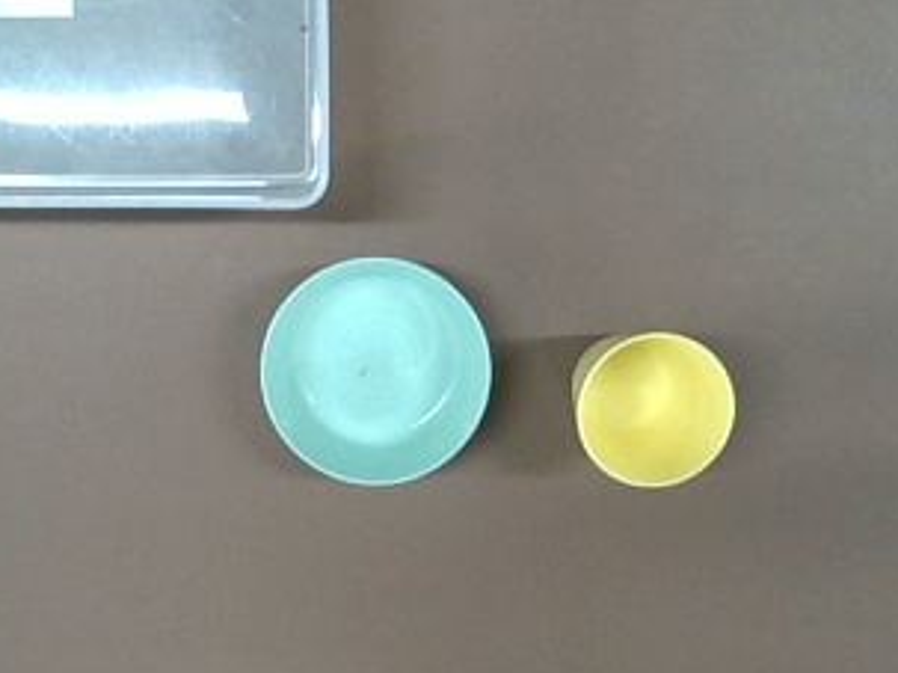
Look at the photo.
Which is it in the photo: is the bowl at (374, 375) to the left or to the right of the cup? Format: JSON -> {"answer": "left"}
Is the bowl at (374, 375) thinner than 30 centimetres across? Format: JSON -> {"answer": true}
